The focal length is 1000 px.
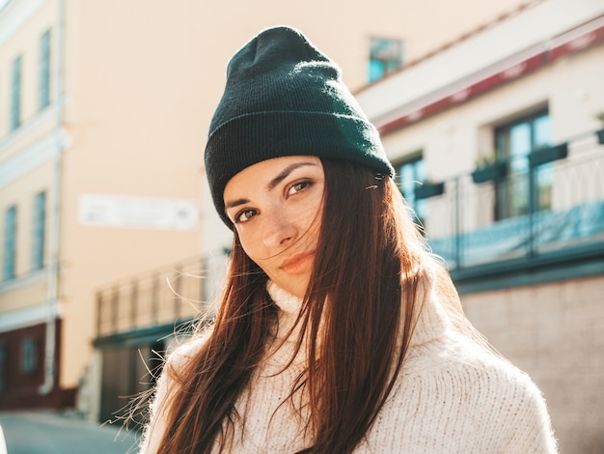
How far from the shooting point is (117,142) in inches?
816

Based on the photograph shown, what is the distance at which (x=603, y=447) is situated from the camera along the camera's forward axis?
801cm

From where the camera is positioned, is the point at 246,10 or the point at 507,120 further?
the point at 246,10

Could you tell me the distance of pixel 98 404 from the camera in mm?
19016

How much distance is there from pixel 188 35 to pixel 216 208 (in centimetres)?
1941

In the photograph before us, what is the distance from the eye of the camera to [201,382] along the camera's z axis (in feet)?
7.47

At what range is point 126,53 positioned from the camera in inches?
819

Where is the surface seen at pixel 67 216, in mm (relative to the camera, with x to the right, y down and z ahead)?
(-4774, -206, 20312)

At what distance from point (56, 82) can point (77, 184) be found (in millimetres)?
2235

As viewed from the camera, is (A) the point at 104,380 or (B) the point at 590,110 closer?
(B) the point at 590,110

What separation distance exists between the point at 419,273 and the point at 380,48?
20541 millimetres

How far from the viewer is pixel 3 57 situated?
78.8ft

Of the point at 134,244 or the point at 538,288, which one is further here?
the point at 134,244

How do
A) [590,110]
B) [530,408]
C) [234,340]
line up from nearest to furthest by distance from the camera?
[530,408] → [234,340] → [590,110]

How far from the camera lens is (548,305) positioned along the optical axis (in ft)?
29.5

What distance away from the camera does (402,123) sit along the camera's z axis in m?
14.3

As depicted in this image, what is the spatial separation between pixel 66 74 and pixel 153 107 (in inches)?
75.1

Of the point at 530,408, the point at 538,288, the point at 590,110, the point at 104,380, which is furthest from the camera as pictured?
the point at 104,380

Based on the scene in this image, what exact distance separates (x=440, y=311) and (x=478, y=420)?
0.26 meters

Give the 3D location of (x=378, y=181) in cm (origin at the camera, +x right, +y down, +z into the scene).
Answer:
(17, -10, 215)

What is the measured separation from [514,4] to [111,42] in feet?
27.4

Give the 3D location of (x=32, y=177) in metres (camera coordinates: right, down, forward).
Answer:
(-5.96, -1.10, 22.09)

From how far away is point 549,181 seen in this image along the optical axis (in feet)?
34.9
